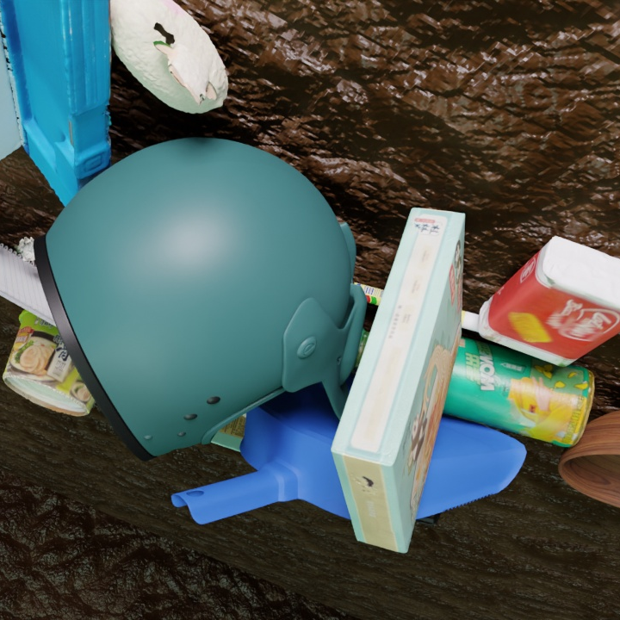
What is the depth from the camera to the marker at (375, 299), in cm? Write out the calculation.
Opposite edges: (363, 293), (477, 323)
True size across the view ≈ 9.6 cm
Size in the image = √((477 - 363)² + (323 - 293)²) = 118 px
Focal length ≈ 790 px
Distance from the camera = focal length · true size / size in the image = 790 · 9.6 / 118 = 64.3 cm
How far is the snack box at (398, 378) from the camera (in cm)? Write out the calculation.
Opposite edges: (441, 211), (359, 541)
True size across the view ≈ 23.4 cm
Size in the image = √((441 - 359)² + (541 - 211)²) = 340 px
Distance from the camera = focal length · true size / size in the image = 790 · 23.4 / 340 = 54.4 cm
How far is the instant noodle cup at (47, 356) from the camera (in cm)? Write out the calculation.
Opposite edges: (8, 355), (94, 404)
True size across the view ≈ 12.7 cm
Size in the image = √((94 - 8)² + (404 - 355)²) = 99 px
Distance from the camera = focal length · true size / size in the image = 790 · 12.7 / 99 = 101.3 cm
